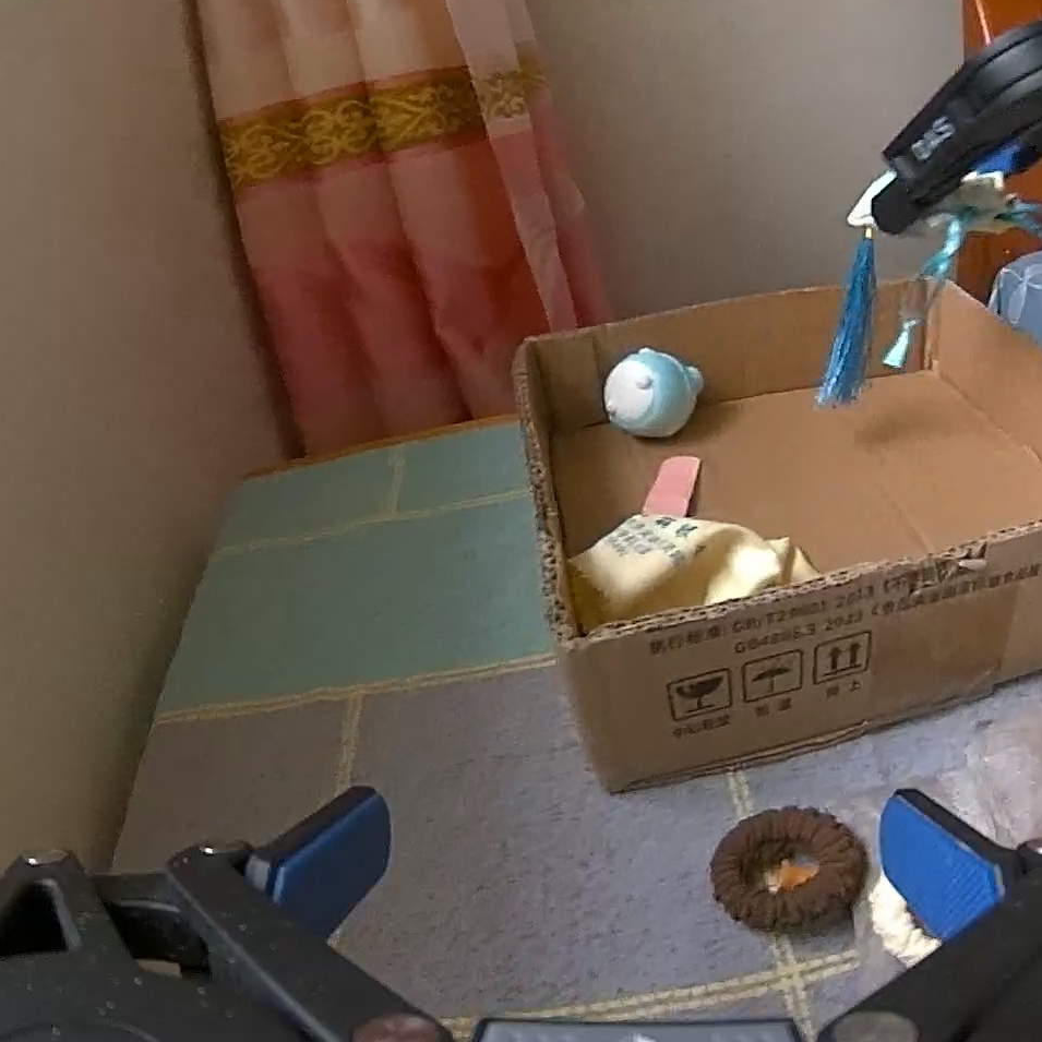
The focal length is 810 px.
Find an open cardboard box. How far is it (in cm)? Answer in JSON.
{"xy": [875, 636], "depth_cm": 25.9}
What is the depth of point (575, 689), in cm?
24.7
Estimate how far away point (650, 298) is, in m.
1.142
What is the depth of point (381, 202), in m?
0.622
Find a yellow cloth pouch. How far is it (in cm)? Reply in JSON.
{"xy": [689, 565], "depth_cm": 29.9}
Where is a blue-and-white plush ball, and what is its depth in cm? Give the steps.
Pixel: (647, 394)
Opposite edges: (609, 374), (691, 415)
Apparent size = sqrt((691 - 609)^2 + (415 - 374)^2) = 92 px
True size ≈ 4.8 cm
Distance = focal length * true size / apparent size = 810 * 4.8 / 92 = 42.3 cm
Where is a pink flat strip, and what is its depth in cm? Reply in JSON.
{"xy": [674, 484], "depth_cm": 39.7}
